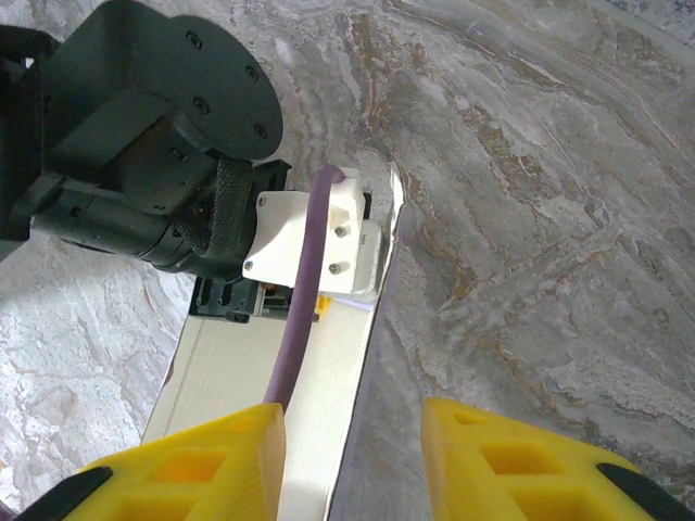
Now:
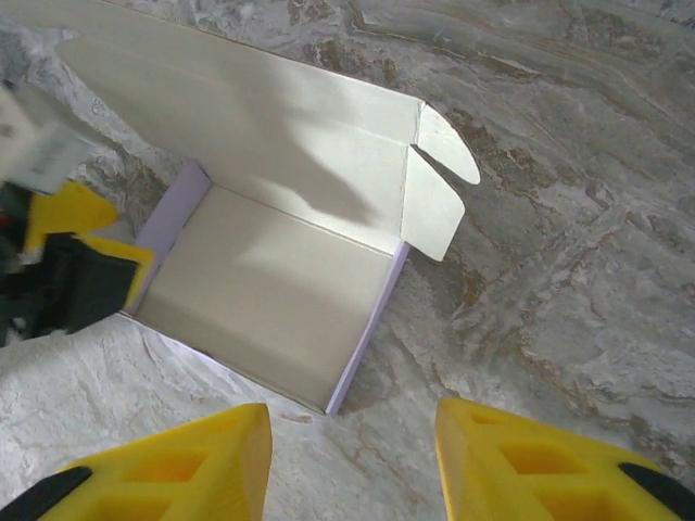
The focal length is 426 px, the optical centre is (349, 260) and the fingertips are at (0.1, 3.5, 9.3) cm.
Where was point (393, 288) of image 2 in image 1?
[390, 272]
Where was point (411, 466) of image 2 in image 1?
[382, 437]
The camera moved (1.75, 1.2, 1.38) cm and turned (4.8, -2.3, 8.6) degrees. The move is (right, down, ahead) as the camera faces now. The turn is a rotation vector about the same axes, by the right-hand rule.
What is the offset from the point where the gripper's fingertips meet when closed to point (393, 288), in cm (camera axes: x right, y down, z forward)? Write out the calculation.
Same point in image 1: (390, 272)
Lens distortion: small
Without the rotation = (390, 272) rotated by (-4.8, 2.3, -8.6) degrees = (412, 300)
Disparity in x = 412 - 393 = 19 px
Pixels from centre = 412 - 349 = 63 px
Depth = (focal length · move right - pixels from centre · move ahead) / disparity = (426 · 1.75 - 63 · 1.38) / 19 = (745.5 - 86.94) / 19 = 658.56 / 19 = 34.7 cm
Right of the camera = (x - centre x) · depth / focal length = (393 - 349) · 34.7 / 426 = 3.6 cm
Down from the camera = (y - centre y) · depth / focal length = (288 - 260) · 34.7 / 426 = 2.3 cm
Offset = (right, down, depth) - fingertips = (3.6, 2.3, 34.7) - (0.1, 3.5, 9.3) = (3.5, -1.2, 25.4) cm
If I closed now, would that point be between the fingertips? no
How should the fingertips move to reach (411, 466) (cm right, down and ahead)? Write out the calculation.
Same point in image 1: (382, 437)
Lens distortion: small
Without the rotation = (382, 437) rotated by (-4.8, 2.3, -8.6) degrees = (431, 473)
Disparity in x = 431 - 411 = 20 px
Pixels from centre = 431 - 349 = 82 px
Depth = (focal length · move right - pixels from centre · move ahead) / disparity = (426 · 1.75 - 82 · 1.38) / 20 = (745.5 - 113.16) / 20 = 632.34 / 20 = 31.6 cm
Right of the camera = (x - centre x) · depth / focal length = (411 - 349) · 31.6 / 426 = 4.6 cm
Down from the camera = (y - centre y) · depth / focal length = (466 - 260) · 31.6 / 426 = 15.3 cm
Offset = (right, down, depth) - fingertips = (4.6, 15.3, 31.6) - (0.1, 3.5, 9.3) = (4.5, 11.8, 22.3) cm
If I closed now, would that point be between the fingertips? no
